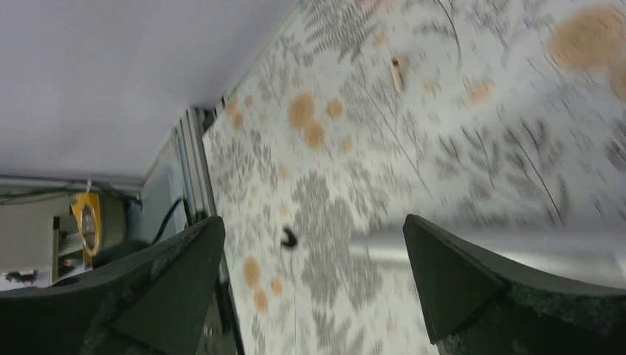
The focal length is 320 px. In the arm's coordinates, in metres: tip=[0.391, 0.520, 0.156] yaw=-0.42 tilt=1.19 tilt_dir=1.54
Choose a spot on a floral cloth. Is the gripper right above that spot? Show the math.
Floral cloth: pixel (488, 148)
Where the gripper would land: (442, 224)
Error right in the picture ≈ 0.039 m
Error up in the picture ≈ 0.055 m
Picture right, in the arm's axes = (cos(yaw), sin(yaw)) = (cos(-0.42), sin(-0.42)) = (0.913, -0.408)
Picture up, in the arm's axes = (-sin(yaw), cos(yaw)) = (0.408, 0.913)
Move = error right × picture right + error up × picture up = 0.039 × (0.913, -0.408) + 0.055 × (0.408, 0.913) = (0.058, 0.034) m
New position = tip + move = (0.391, 0.520) + (0.058, 0.034) = (0.449, 0.554) m
Distance to move = √(0.058² + 0.034²) = 0.067 m
Lined up (within 0.02 m)? 0.067 ≥ 0.02, so no
